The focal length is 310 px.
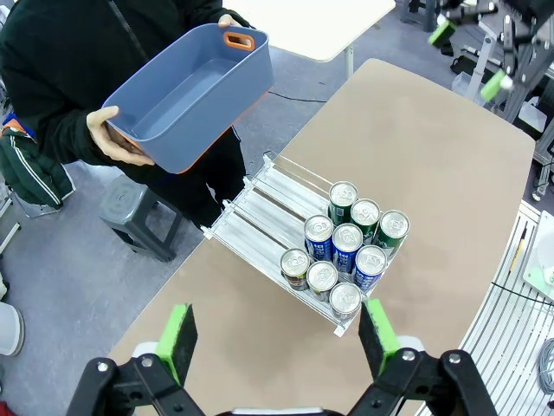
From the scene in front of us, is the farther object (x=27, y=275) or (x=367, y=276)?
(x=27, y=275)

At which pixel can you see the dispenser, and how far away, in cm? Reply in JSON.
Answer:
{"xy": [269, 217], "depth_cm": 70.3}

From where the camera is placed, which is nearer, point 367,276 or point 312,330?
point 367,276

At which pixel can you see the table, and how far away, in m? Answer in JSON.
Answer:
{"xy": [433, 156], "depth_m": 0.708}

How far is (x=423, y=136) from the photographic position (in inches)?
29.02

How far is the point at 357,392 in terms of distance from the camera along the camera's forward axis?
51.2cm

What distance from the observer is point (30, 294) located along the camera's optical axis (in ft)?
5.599

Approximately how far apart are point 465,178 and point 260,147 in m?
1.480

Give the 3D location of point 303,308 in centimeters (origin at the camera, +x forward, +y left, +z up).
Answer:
(60.4, -5.0, -19.9)

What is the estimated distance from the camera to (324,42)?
3.211ft

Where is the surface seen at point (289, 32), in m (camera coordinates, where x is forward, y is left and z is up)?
(1.043, -0.042, 0.667)

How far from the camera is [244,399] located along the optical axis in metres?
0.536

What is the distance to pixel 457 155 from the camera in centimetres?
69.7

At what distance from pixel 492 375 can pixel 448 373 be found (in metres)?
0.768

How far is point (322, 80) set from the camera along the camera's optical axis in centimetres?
219.3

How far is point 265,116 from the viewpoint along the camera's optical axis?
211.6 centimetres

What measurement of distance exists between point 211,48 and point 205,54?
0.018m

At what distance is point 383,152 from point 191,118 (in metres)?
0.496

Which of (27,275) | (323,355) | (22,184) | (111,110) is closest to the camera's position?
(111,110)
